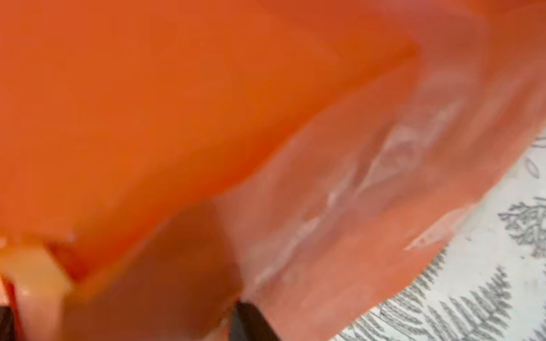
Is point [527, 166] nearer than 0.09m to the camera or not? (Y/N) N.
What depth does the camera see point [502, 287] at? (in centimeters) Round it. Somewhere near 18cm.
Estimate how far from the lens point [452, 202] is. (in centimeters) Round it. Looks like 16cm.
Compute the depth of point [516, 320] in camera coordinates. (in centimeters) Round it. Point [516, 320] sits about 18cm away.
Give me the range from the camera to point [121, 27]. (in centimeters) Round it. Estimated at 8cm.
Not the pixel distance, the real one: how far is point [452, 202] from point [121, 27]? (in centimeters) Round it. Roughly 11cm in a straight line.
